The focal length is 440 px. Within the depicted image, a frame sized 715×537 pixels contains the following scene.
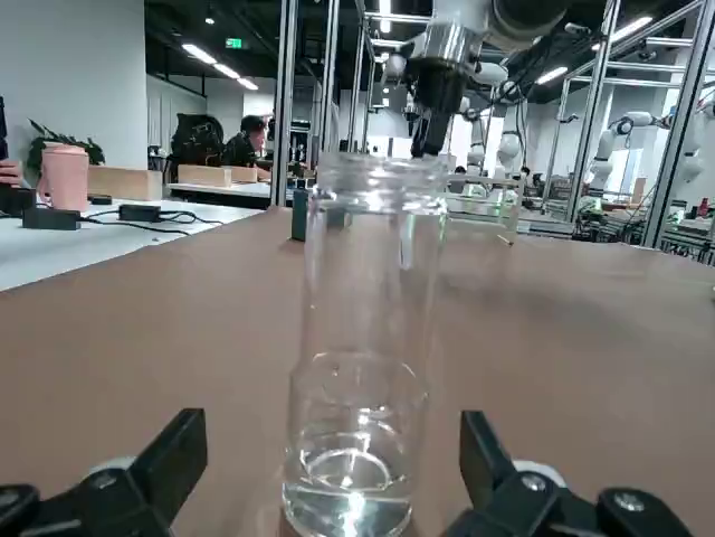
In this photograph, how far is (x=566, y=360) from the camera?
0.399 meters

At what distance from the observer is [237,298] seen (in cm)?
48.4

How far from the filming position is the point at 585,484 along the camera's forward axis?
0.231 meters

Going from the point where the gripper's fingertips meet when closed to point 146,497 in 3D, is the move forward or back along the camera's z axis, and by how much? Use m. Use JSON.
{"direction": "back", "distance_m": 0.051}

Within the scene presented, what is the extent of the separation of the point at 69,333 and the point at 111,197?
109.3 cm

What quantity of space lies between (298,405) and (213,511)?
0.216 feet

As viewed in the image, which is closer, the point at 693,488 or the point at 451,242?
the point at 693,488

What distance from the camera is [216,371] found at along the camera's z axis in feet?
1.034

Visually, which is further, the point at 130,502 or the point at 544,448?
the point at 544,448

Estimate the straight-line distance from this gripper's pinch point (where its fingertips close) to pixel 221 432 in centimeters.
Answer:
12.1

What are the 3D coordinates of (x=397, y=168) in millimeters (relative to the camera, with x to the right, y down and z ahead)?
(12, -34, 140)

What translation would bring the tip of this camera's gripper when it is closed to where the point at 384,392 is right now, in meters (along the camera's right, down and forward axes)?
(0.018, -0.007, 0.006)

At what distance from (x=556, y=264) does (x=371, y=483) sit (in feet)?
2.692

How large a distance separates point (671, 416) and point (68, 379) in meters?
0.423

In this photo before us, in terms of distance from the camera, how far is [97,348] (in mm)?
333

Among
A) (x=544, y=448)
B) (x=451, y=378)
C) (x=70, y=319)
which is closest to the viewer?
(x=544, y=448)

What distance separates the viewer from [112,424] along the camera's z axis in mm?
244

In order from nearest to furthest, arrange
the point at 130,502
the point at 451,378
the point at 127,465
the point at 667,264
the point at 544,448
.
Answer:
the point at 130,502, the point at 127,465, the point at 544,448, the point at 451,378, the point at 667,264

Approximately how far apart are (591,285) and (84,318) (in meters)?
0.719

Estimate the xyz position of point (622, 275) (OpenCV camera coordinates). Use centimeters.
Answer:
(51.4, 0.2, 83.9)

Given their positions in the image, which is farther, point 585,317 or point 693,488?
point 585,317

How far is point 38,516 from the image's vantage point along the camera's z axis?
0.093 metres

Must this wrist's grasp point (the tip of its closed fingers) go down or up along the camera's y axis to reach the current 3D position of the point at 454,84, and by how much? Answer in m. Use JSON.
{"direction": "up", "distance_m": 0.283}

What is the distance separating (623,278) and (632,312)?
271 millimetres

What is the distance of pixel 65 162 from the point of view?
995mm

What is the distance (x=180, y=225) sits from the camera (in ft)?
3.194

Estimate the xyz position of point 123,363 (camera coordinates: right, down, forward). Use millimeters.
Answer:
(-173, 65, 315)
